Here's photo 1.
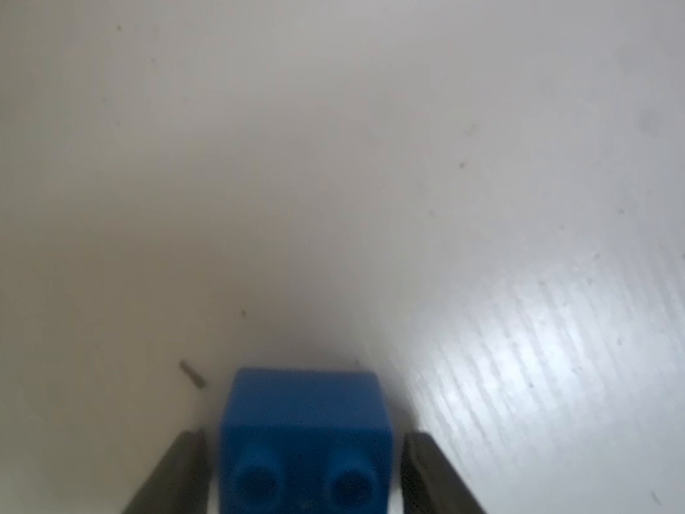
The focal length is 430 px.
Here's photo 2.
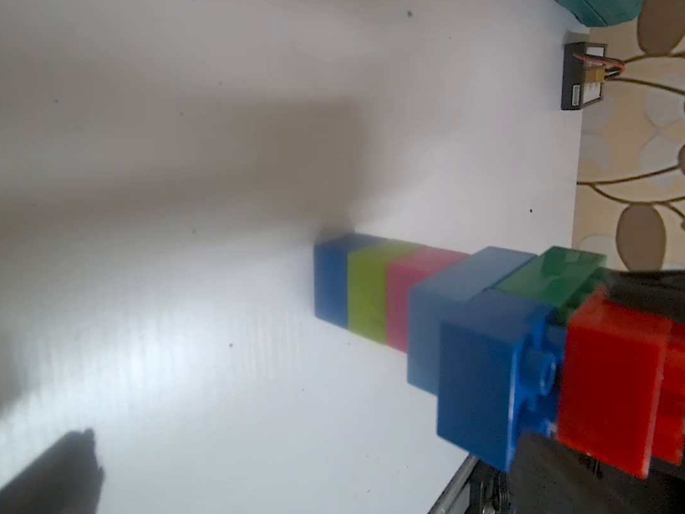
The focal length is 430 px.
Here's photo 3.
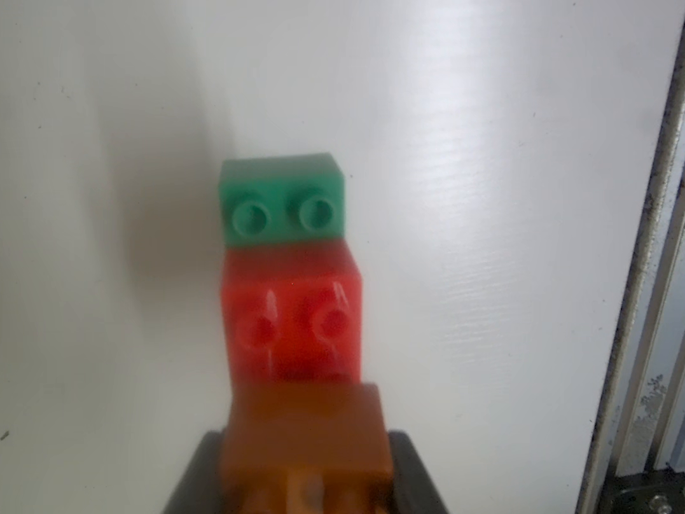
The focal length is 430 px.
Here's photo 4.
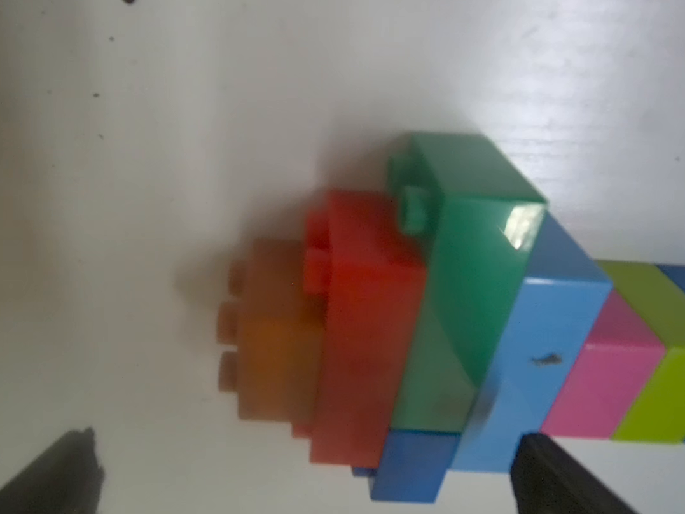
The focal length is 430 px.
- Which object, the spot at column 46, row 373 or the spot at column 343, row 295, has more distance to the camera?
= spot at column 46, row 373
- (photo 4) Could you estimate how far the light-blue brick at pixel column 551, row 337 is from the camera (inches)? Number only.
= 3.7
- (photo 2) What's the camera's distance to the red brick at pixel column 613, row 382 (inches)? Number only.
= 4.6
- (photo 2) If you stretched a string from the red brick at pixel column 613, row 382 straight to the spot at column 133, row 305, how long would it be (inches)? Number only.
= 5.1
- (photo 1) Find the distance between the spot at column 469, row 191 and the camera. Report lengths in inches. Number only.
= 3.4
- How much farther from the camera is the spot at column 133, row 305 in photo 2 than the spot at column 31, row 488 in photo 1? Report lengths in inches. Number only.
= 1.1
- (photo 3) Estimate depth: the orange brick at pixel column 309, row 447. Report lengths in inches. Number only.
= 3.2
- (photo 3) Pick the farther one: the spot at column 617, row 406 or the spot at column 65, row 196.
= spot at column 617, row 406
